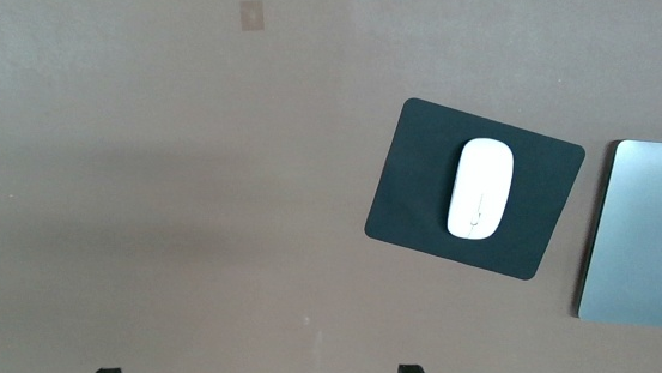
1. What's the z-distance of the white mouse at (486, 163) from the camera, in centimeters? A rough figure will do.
The camera is 49 centimeters from the white mouse at (486, 163).
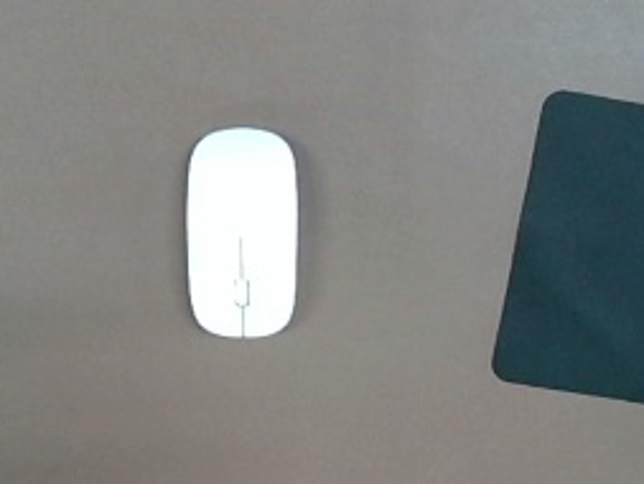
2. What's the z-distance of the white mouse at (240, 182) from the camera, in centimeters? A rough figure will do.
The camera is 52 centimeters from the white mouse at (240, 182).
